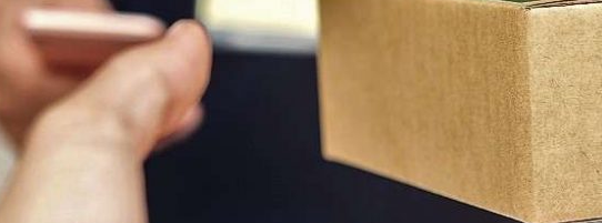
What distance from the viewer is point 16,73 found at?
0.88 meters

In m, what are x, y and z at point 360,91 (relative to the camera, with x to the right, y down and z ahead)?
(0.03, -0.01, 0.61)

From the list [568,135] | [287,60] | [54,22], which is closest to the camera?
[568,135]

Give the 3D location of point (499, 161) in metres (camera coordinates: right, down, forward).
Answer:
(0.08, 0.02, 0.49)

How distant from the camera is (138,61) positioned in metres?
0.56

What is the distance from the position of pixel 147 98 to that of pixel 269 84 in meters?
0.37

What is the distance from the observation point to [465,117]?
51 cm

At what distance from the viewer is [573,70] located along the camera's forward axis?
1.50ft

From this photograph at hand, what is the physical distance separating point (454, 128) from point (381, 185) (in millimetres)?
267

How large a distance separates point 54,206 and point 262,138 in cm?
44

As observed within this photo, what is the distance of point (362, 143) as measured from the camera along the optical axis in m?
0.62

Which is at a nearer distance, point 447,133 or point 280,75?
point 447,133

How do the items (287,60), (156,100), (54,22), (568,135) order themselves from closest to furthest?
(568,135) → (156,100) → (54,22) → (287,60)

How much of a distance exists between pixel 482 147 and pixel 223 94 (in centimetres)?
45

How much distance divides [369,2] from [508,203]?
133 millimetres

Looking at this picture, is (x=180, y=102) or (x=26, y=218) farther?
(x=180, y=102)

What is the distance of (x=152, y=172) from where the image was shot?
954 mm

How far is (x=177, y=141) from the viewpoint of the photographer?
93cm

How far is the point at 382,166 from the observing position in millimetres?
605

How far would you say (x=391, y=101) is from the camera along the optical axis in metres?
0.58

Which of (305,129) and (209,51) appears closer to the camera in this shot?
(209,51)

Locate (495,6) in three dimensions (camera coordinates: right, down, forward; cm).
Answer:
(7, -4, 47)

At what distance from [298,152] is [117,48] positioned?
0.21 meters
